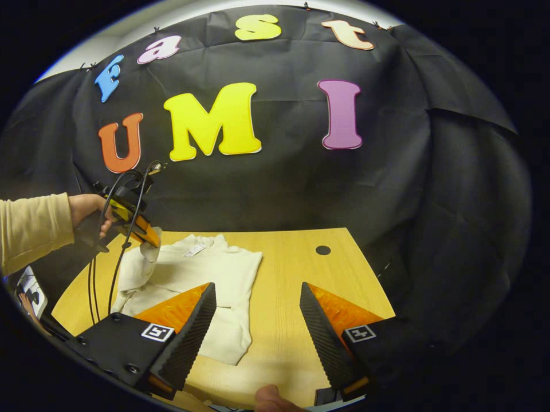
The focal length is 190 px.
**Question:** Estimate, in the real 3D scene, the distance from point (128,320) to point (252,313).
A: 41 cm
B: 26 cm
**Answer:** A: 41 cm

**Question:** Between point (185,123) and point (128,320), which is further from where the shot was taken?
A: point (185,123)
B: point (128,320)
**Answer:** A: point (185,123)

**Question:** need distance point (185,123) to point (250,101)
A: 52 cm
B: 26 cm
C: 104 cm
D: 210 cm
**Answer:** B: 26 cm

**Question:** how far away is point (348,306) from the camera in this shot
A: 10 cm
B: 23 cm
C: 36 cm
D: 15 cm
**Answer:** A: 10 cm

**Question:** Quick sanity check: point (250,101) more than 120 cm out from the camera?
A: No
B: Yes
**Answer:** A: No

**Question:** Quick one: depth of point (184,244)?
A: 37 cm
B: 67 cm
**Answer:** B: 67 cm

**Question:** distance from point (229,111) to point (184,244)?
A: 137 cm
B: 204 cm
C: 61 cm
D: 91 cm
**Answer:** C: 61 cm

